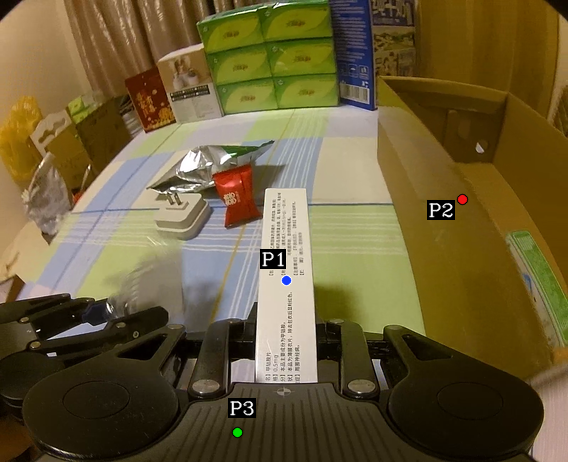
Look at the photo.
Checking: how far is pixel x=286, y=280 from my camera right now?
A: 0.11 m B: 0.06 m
A
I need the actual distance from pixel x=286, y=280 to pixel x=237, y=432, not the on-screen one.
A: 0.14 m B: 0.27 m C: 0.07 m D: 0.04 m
C
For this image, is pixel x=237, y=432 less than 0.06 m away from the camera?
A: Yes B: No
A
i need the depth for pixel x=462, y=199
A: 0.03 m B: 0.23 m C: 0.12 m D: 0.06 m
C
